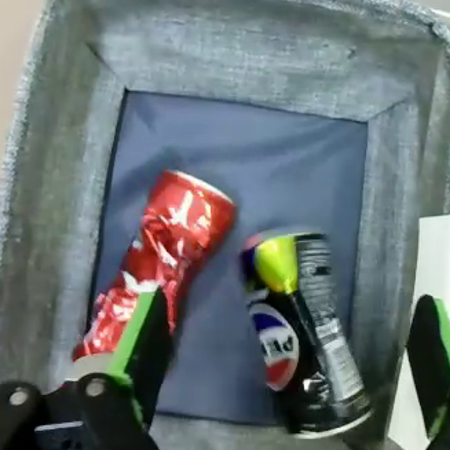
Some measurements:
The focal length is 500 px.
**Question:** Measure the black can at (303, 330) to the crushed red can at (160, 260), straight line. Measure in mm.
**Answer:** Looks like 84 mm.

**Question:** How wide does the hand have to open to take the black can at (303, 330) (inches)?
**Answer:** I'd estimate 1.8 in.

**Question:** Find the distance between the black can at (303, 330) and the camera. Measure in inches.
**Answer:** Its depth is about 10.0 in.

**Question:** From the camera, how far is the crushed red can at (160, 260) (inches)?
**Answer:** I'd say 10.3 in.

